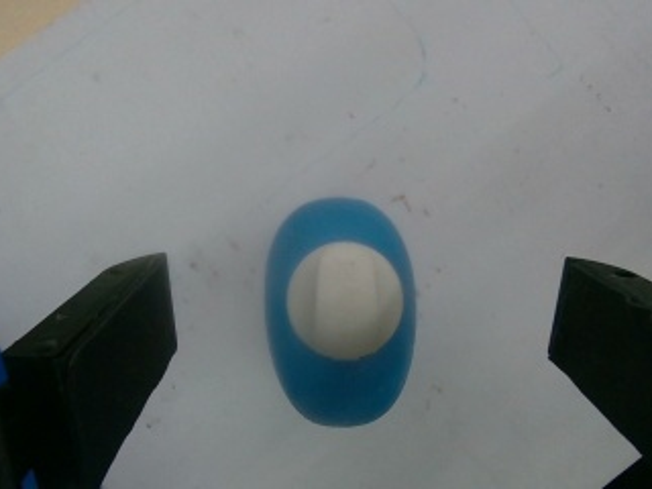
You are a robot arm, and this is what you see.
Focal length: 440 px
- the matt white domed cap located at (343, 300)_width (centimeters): 3.1
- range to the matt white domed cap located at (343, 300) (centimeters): 11.6
